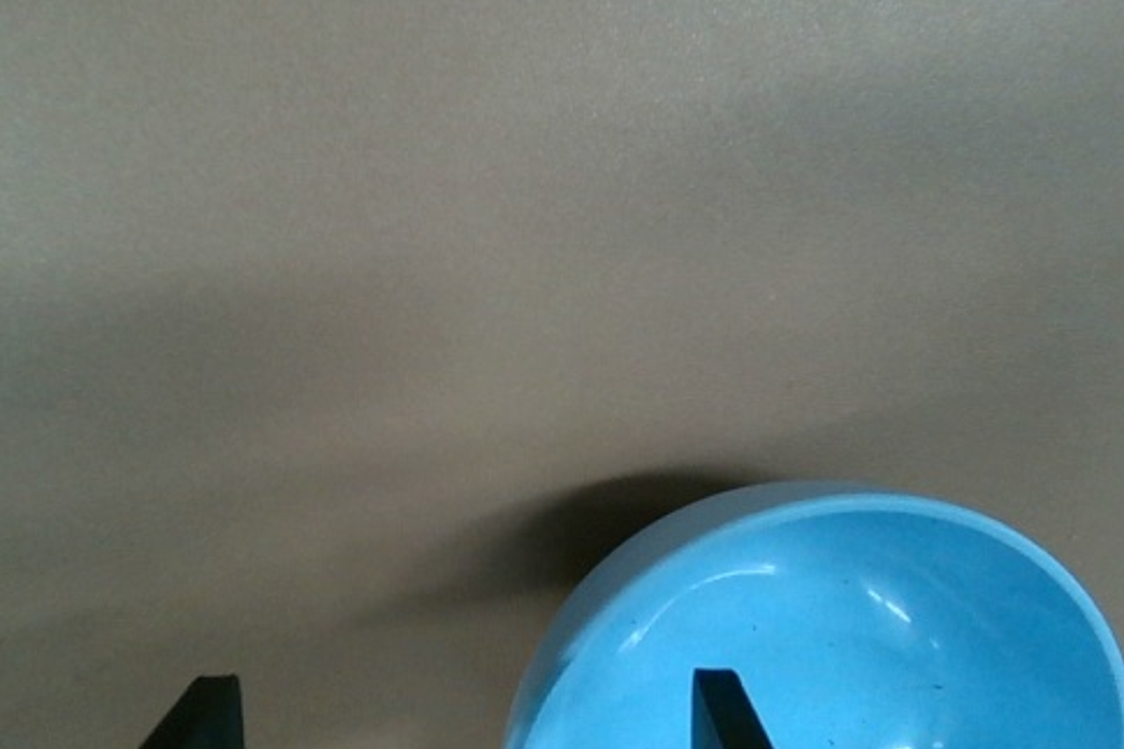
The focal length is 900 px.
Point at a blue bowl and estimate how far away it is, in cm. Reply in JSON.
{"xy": [918, 655], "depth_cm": 21.4}
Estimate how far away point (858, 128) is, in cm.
20.5
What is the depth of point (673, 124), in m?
0.199
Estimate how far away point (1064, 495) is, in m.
0.232
